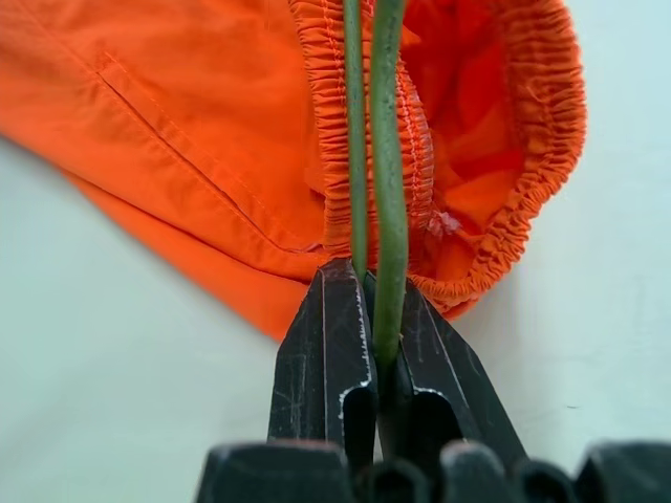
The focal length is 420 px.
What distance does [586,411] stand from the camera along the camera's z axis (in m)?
0.129

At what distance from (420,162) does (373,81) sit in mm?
50

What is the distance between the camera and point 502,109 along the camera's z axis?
98mm

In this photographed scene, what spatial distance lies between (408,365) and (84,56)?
7.08 inches

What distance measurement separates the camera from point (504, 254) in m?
0.095

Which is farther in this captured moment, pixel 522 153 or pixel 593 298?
pixel 593 298

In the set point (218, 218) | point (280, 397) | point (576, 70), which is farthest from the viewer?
point (218, 218)

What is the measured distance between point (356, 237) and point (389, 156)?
1.13 inches

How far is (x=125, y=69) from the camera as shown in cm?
16.3

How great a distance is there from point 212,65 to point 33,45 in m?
0.075

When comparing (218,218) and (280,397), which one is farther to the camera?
(218,218)

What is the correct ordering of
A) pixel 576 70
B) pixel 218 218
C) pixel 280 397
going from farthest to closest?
pixel 218 218, pixel 576 70, pixel 280 397

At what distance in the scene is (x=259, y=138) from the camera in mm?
153

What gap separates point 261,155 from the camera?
5.90 inches

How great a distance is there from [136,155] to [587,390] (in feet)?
0.571

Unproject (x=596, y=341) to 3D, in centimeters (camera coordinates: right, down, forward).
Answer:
(8.9, 3.0, 13.6)

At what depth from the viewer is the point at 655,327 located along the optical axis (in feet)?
0.455

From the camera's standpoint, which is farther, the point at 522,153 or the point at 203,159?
the point at 203,159

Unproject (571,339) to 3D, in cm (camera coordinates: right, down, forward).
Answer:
(8.1, 2.9, 13.6)

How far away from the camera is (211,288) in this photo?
0.132 meters

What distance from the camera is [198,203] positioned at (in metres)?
0.140

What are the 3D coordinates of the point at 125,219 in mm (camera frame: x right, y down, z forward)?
(-71, -11, 144)
